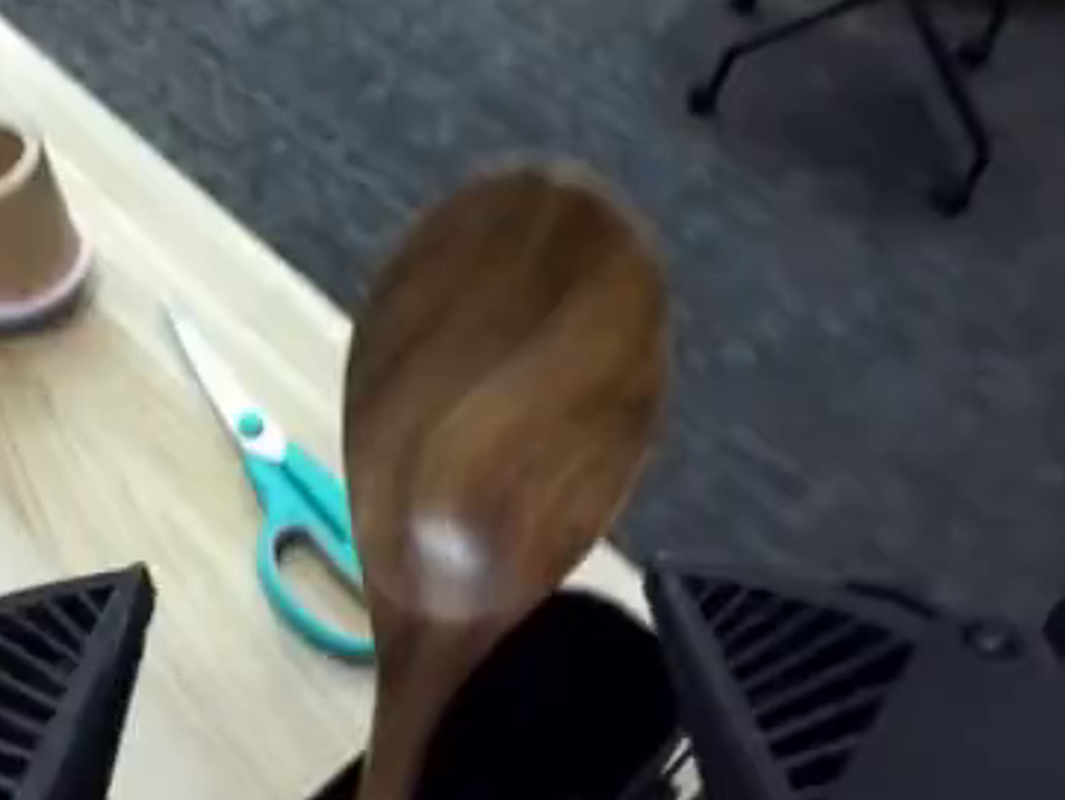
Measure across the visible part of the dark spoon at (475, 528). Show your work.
Real span ≈ 5.6 cm
Edge pixels: (352, 526), (609, 531)
Span in pixels = √((609 - 352)² + (531 - 526)²) = 257 px
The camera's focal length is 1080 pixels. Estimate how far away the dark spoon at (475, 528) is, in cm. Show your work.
Distance = focal length · real span / span in pixels = 1080 · 5.6 / 257 = 23.5 cm
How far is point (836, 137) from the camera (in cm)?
217.7
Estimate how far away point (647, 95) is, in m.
2.204
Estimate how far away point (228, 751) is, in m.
0.381
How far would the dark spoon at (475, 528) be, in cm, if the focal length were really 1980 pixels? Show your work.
Distance = focal length · real span / span in pixels = 1980 · 5.6 / 257 = 43.1 cm
